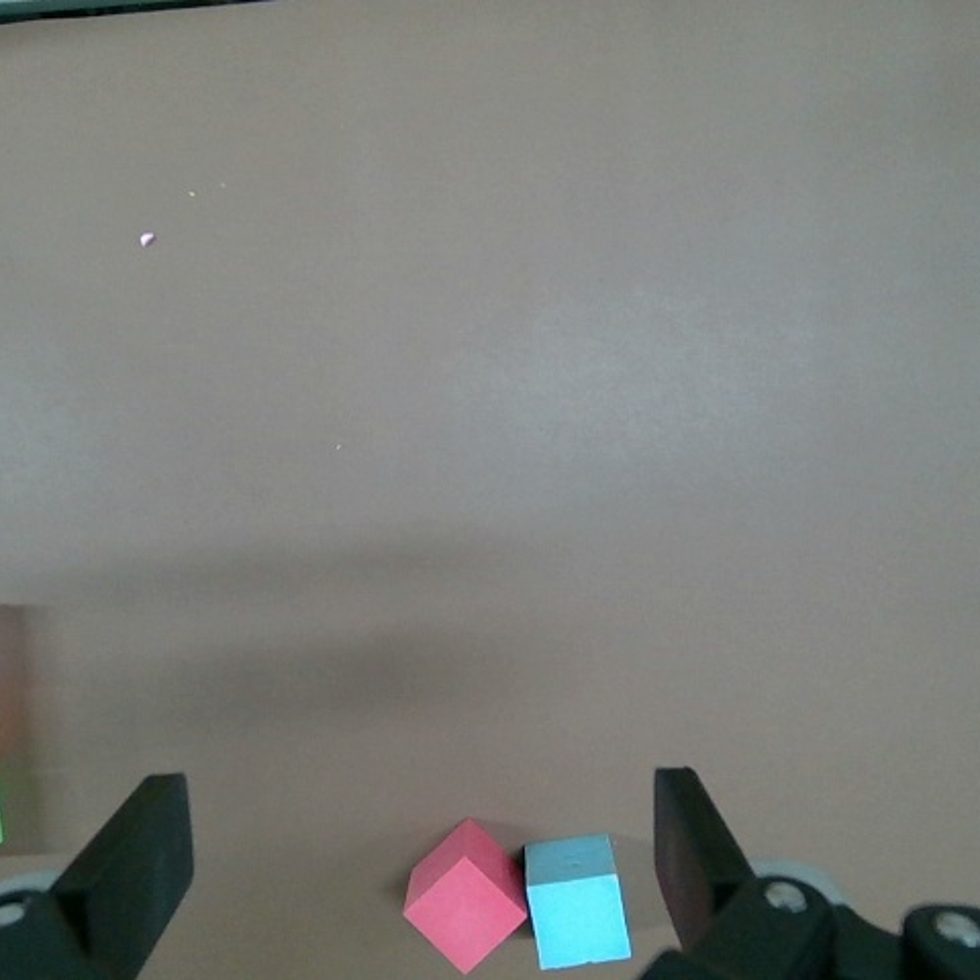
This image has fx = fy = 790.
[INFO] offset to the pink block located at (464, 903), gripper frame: Right by 0 inches, down by 10 inches, forward by 13 inches.
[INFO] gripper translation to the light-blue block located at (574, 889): Right by 3 inches, down by 10 inches, forward by 13 inches.
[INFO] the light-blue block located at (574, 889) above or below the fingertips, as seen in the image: Below.
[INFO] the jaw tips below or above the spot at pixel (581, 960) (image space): Above.
